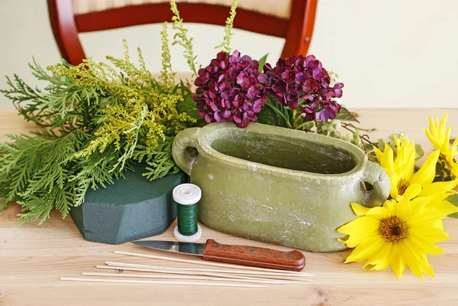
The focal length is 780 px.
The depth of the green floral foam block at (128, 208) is 93 cm.
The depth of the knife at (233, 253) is 92 cm.
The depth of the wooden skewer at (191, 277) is 91 cm.
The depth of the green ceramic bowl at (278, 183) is 91 cm.
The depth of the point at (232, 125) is 99 cm.
